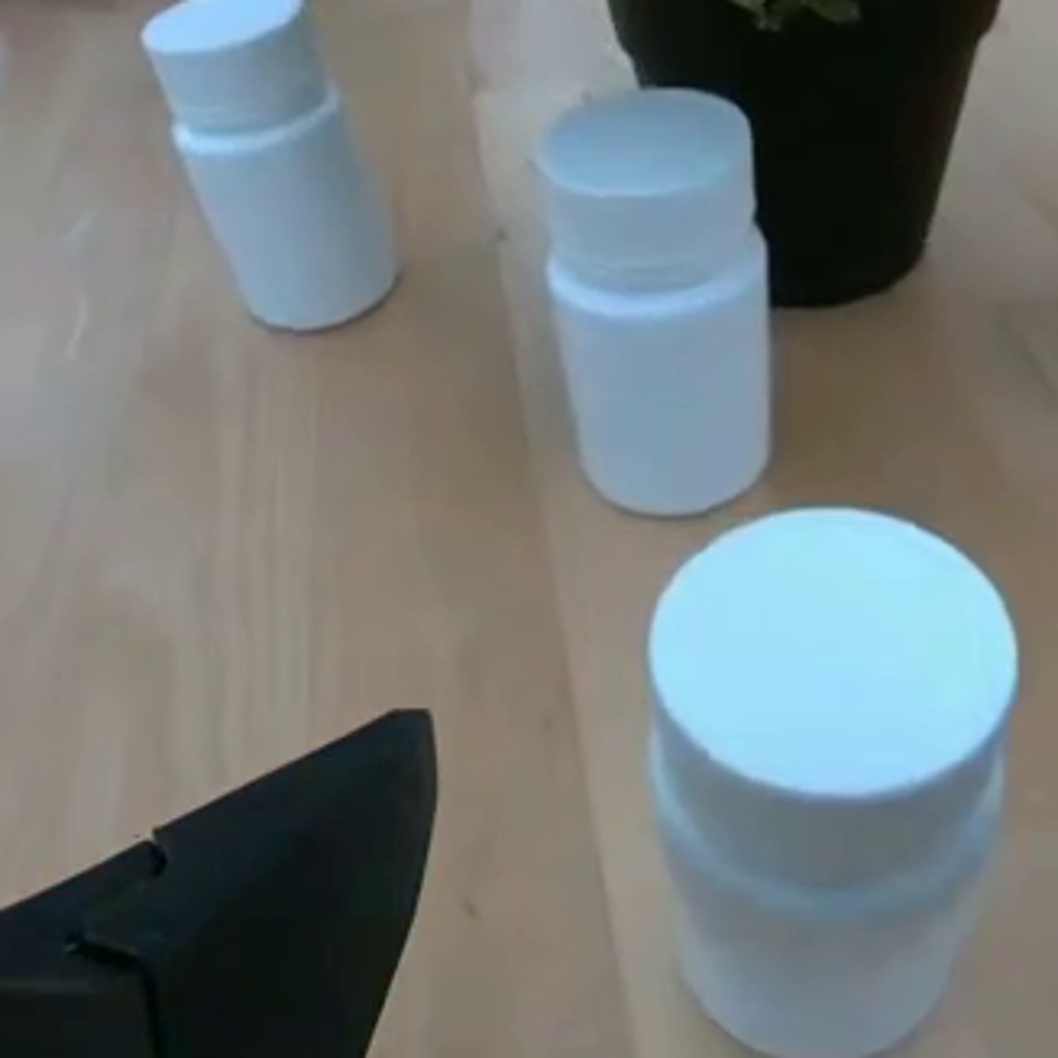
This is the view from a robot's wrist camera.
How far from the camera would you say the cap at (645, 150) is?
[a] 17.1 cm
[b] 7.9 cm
a
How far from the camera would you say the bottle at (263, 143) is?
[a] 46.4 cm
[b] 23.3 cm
b
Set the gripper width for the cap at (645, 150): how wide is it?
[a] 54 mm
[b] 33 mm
b
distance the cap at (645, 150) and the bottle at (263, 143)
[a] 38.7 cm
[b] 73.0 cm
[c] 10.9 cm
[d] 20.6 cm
c
